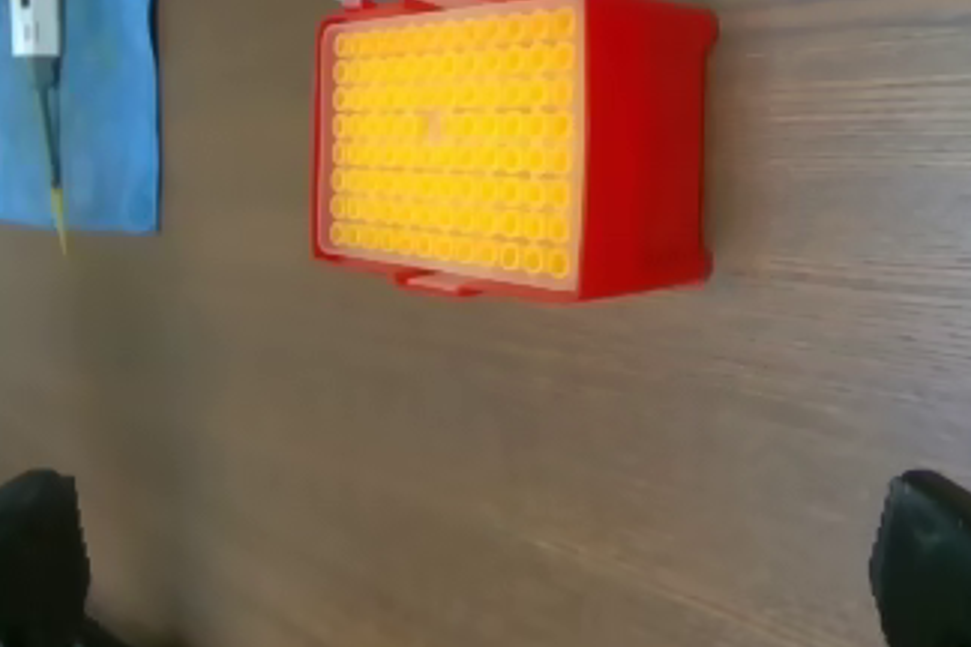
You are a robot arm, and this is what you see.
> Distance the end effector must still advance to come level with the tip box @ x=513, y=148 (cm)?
17.4 cm
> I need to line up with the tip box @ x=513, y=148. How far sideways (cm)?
right 0.7 cm
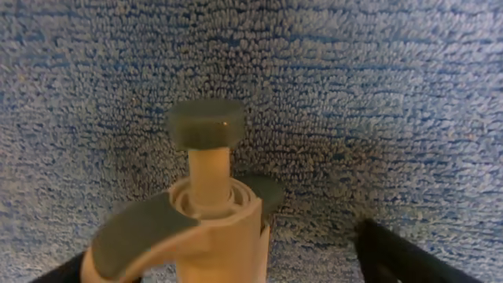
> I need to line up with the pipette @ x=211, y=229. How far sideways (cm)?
left 0.8 cm
